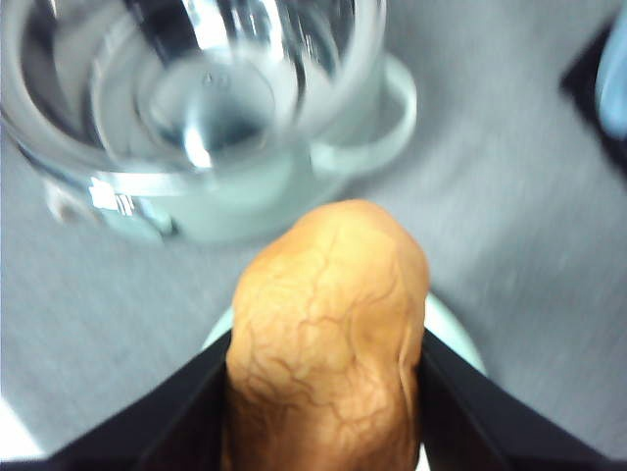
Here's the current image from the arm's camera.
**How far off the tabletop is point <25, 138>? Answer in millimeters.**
Its height is 130 mm.

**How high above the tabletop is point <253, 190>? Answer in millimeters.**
Its height is 110 mm.

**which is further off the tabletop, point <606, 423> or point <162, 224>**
Point <162, 224> is higher.

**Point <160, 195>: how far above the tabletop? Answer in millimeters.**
It's 123 mm up.

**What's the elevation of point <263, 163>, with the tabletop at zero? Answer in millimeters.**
Its height is 133 mm.

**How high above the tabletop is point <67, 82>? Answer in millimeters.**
Its height is 74 mm.

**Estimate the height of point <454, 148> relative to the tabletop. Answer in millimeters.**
It's 0 mm up.

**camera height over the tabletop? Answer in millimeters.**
It's 341 mm up.

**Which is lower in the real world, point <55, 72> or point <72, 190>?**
It's point <55, 72>.

